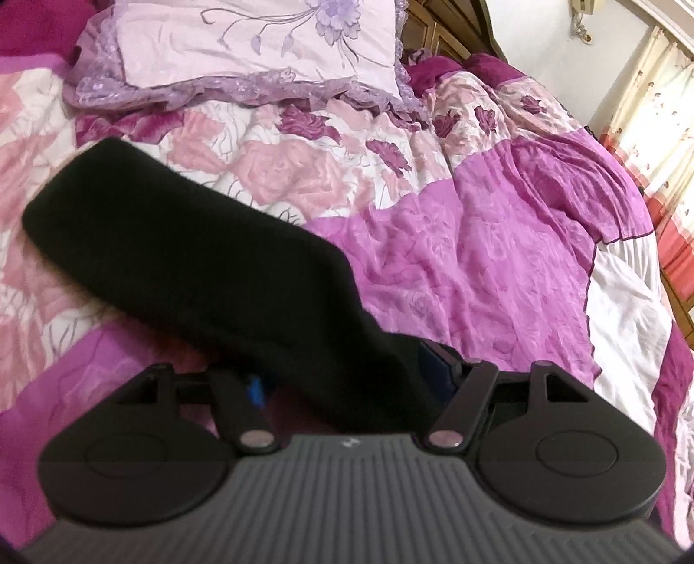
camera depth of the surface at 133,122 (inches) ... 8.0
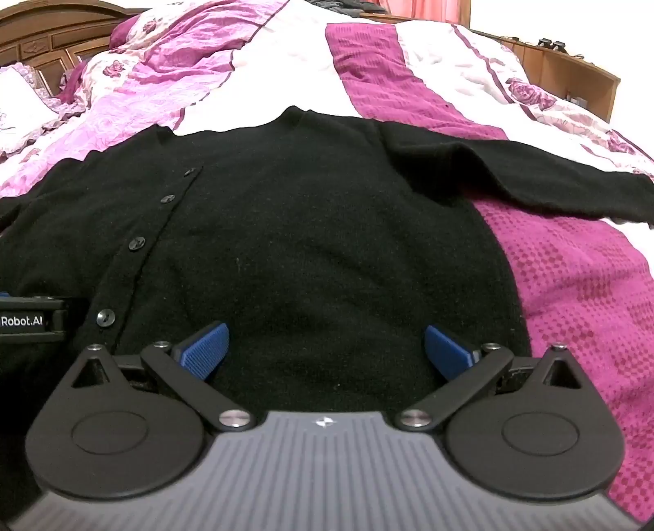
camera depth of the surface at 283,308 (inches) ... 5.9
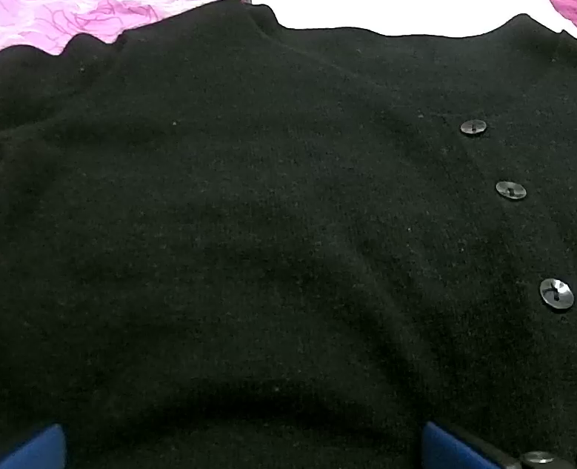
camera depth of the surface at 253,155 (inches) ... 9.0
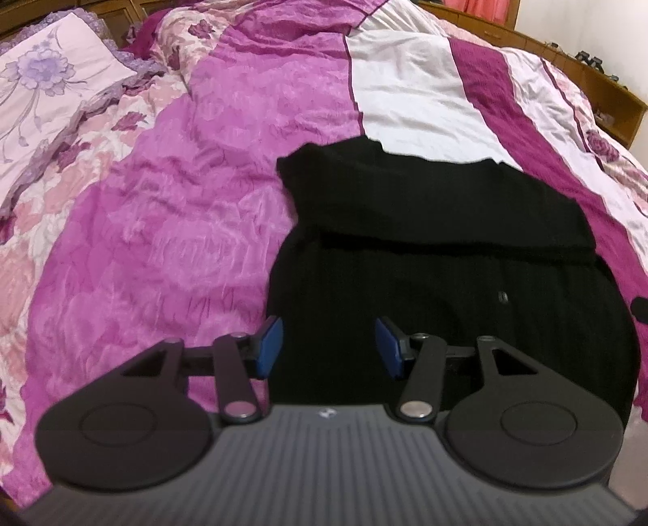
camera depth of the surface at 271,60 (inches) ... 28.9
